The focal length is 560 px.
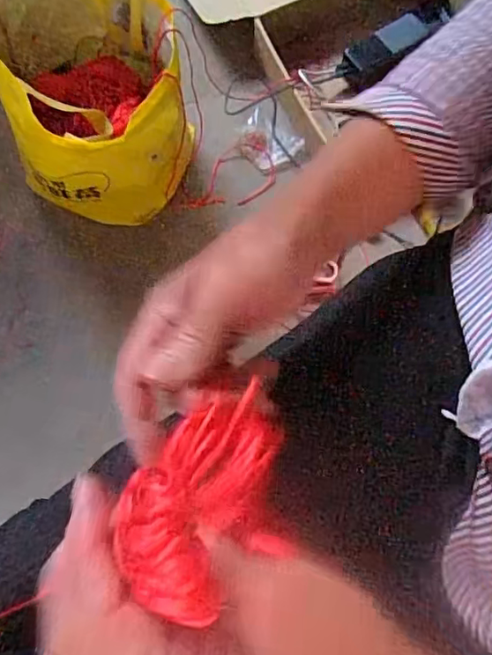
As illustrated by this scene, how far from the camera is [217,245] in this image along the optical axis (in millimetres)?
296

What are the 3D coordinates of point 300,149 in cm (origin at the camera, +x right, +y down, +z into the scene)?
(7.9, -26.4, 81.9)

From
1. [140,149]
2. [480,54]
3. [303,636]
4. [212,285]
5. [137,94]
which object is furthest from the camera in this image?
[137,94]

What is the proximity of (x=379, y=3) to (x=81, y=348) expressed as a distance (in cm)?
67.2

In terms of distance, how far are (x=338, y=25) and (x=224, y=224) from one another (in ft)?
1.176

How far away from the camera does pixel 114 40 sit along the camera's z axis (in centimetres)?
75.5

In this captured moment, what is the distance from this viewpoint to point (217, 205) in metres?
0.805

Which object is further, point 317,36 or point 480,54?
point 317,36

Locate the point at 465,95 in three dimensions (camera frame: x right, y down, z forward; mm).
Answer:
(125, -133, 322)

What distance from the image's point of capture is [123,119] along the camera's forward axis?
0.685 meters

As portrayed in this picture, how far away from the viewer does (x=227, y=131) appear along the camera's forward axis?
0.848m

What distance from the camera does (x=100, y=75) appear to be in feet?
2.361

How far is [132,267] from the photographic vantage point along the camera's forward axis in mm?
772

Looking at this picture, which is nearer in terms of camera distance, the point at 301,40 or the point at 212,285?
the point at 212,285

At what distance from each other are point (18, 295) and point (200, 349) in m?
0.577

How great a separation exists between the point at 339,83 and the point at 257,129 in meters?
0.139

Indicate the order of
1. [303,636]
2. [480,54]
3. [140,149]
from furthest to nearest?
[140,149], [480,54], [303,636]

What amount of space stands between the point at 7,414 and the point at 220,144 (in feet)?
1.651

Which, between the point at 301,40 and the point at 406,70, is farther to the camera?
the point at 301,40

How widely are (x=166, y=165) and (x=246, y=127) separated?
190 millimetres

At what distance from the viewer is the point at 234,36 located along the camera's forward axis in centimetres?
79.3

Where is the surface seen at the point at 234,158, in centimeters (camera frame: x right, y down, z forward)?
(-1.8, -25.2, 82.0)

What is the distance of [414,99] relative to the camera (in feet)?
1.048
